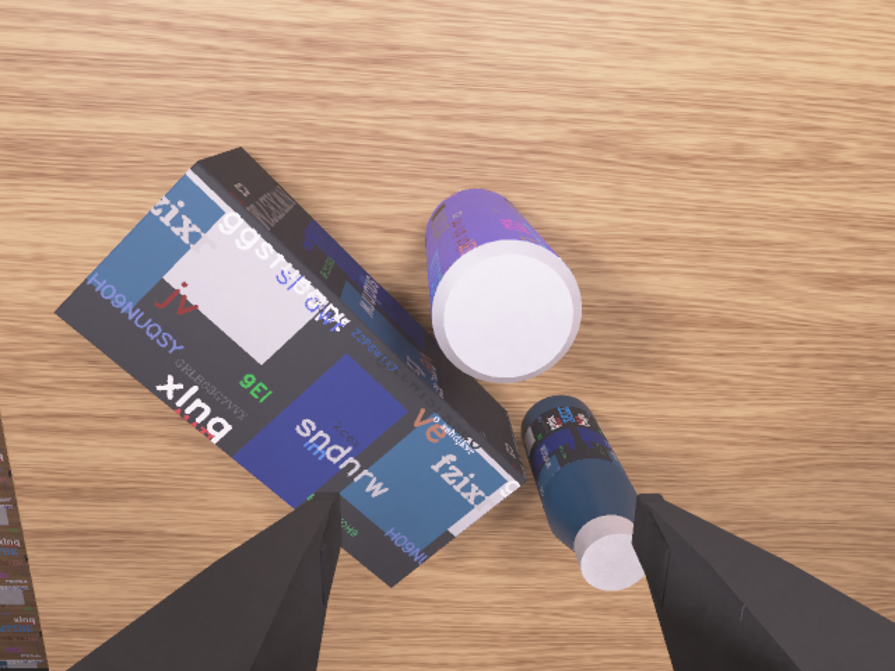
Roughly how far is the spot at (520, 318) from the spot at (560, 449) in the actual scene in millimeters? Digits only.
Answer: 129
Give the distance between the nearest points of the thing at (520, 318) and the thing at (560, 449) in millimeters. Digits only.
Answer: 78
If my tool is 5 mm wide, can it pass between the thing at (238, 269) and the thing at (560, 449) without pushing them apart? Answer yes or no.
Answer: Yes
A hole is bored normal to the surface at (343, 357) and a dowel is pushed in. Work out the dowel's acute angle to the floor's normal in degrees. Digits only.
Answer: 0
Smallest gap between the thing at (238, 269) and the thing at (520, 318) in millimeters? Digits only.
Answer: 28
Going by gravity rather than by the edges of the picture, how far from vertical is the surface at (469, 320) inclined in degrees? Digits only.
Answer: 90
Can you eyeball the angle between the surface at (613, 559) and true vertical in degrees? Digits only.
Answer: 90
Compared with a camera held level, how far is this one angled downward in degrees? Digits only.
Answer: 70
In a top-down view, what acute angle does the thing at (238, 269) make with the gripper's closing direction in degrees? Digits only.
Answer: 47
